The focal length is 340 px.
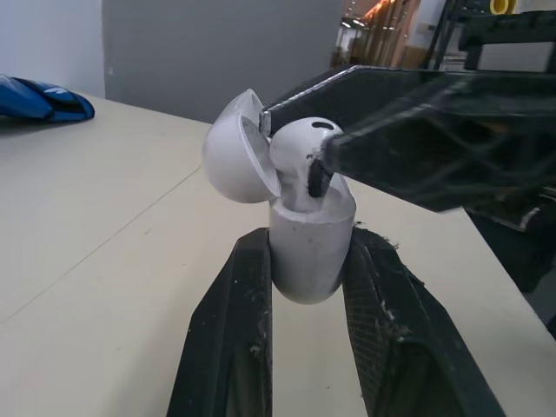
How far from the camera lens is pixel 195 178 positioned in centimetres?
42.4

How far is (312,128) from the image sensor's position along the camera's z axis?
6.7 cm

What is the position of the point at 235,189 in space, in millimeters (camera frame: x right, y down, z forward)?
(-9, -4, 71)

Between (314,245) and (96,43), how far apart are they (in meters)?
0.839

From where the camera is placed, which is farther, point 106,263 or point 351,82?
point 106,263

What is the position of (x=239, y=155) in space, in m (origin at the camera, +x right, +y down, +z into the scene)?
(-0.008, -0.010, 0.066)

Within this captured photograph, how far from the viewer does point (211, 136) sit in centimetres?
7.0

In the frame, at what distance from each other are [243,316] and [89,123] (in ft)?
1.905

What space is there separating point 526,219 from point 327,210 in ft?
0.289

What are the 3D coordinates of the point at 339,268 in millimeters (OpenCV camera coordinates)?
(14, 14, 80)

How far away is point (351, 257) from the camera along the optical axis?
0.080 m

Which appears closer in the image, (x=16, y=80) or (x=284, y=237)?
(x=284, y=237)

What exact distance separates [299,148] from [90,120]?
0.593m

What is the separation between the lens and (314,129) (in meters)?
0.067

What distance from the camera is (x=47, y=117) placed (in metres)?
0.470

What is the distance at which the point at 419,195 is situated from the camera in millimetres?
67

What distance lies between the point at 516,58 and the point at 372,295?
2.72 inches

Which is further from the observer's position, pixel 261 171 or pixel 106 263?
pixel 106 263

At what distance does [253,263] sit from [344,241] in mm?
21

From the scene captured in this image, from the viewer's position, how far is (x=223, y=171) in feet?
0.226

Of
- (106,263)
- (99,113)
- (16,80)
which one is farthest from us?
(99,113)

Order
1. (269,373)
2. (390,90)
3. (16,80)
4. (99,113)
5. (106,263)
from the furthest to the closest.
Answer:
(99,113), (16,80), (106,263), (390,90), (269,373)

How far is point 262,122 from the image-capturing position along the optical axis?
77mm
